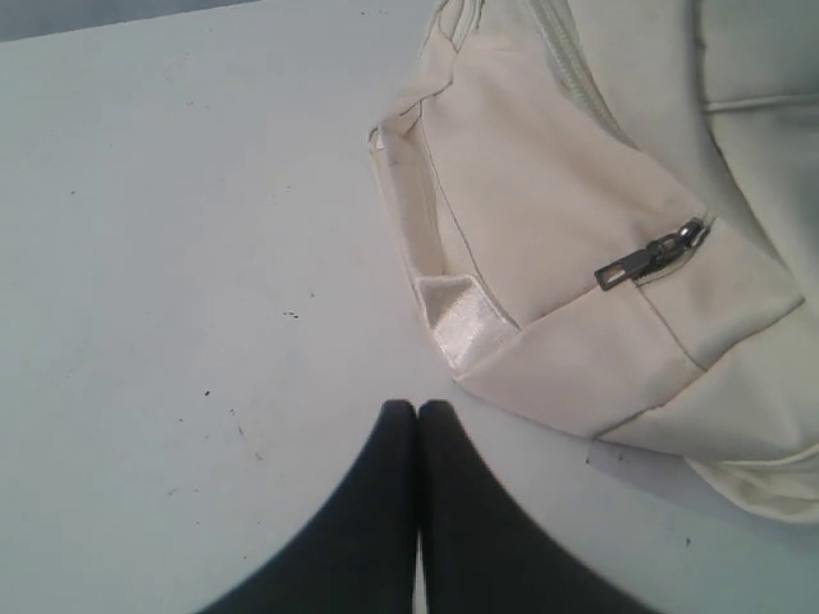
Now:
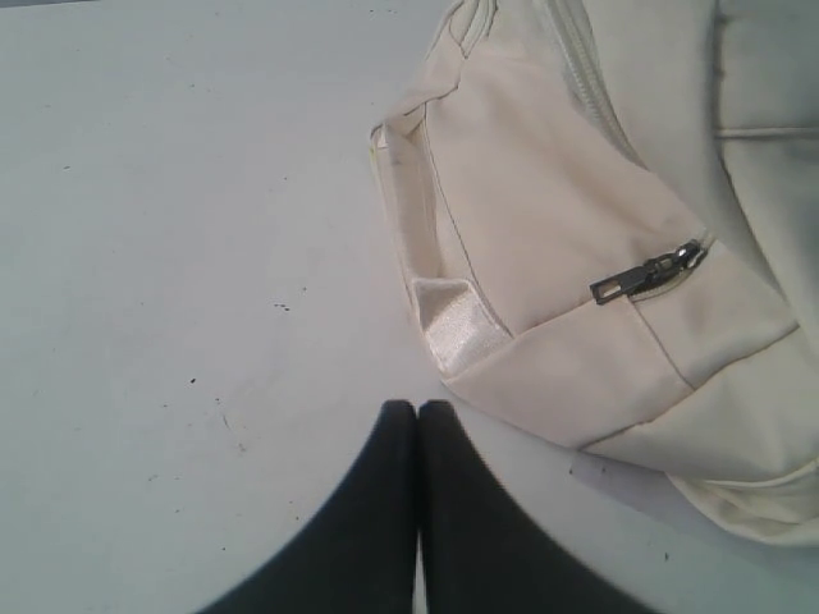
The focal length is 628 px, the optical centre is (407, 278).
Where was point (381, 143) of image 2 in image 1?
[379, 145]
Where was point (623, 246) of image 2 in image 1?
[625, 229]
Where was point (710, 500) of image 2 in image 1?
[729, 482]
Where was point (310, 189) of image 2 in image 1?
[312, 196]
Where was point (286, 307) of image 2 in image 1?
[294, 315]
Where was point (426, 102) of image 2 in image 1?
[421, 101]
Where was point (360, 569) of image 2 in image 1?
on the gripper
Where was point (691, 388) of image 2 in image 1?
[701, 369]
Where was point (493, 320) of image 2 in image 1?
[499, 314]
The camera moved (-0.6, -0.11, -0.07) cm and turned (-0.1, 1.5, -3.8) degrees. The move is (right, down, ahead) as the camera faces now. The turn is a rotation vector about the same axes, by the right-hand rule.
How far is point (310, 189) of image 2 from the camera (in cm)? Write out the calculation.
Same point in image 1: (312, 196)
Lens distortion: small
Corrected for the turn = (312, 196) rotated by (0.1, -1.5, 3.8) degrees = (301, 188)
Disparity in x = 301 - 310 = -9 px, too small to triangulate
Depth ≈ 41.1 cm
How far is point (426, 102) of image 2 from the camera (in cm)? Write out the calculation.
Same point in image 1: (421, 101)
Lens distortion: small
Corrected for the turn = (421, 101) rotated by (0.1, -1.5, 3.8) degrees = (416, 101)
Disparity in x = 416 - 426 = -10 px
Pixels from centre = 416 - 407 = 9 px
Depth = (focal length · move right - pixels from centre · move ahead) / disparity = (628 · (-0.6) - 9 · (-0.07)) / (-10) = (-376.8 - (-0.63)) / (-10) = -376.17 / (-10) = 37.6 cm
